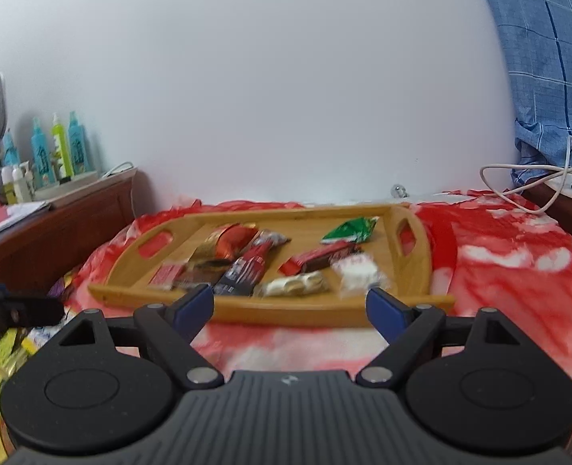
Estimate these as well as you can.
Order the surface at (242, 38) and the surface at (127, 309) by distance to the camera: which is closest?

the surface at (127, 309)

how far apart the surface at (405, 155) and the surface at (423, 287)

around 0.459 metres

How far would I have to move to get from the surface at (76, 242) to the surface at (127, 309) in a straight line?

around 0.320 metres

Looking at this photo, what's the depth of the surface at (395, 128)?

around 0.580 metres

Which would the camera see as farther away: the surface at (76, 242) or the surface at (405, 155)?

the surface at (405, 155)

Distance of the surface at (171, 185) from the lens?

around 0.721 metres

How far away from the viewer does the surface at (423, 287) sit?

around 0.218 metres

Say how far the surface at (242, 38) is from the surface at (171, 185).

around 0.400 metres

